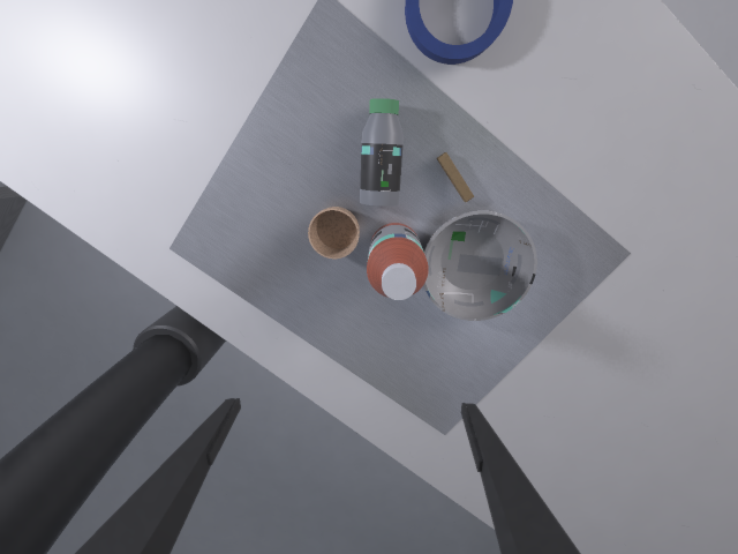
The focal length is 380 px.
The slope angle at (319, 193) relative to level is 0°.
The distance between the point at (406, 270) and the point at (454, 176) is 15 centimeters.
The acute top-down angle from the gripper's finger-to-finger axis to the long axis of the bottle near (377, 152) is 88°.
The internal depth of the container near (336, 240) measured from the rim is 3 centimeters.
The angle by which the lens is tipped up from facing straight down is 18°.
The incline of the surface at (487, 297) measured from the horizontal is 40°.
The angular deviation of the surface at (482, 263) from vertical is 90°.
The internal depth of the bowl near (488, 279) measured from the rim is 3 centimeters.
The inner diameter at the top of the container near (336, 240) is 5 centimeters.
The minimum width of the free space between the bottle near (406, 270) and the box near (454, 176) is 7 centimeters.
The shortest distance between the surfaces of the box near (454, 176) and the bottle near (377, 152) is 4 centimeters.
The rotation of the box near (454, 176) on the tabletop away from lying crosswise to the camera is 54°.
